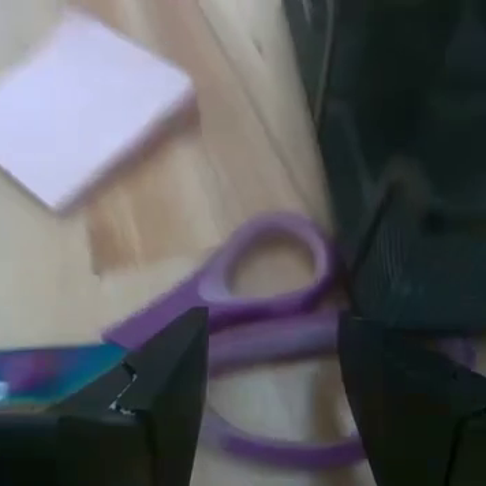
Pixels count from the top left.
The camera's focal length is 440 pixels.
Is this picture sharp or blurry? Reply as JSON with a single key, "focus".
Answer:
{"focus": "blurry"}
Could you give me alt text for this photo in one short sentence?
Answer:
A blurry close-up of dark gripper jaws over purple-handled scissors on a wooden surface, with a pale square pad nearby.
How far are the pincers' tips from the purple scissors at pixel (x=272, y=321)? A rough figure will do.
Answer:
2 cm
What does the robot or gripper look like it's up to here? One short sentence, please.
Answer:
The gripper seems to be reaching for a pair of purple scissors on a wooden surface.
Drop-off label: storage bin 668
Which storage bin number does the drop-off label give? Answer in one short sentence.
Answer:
The label gives storage bin 668.
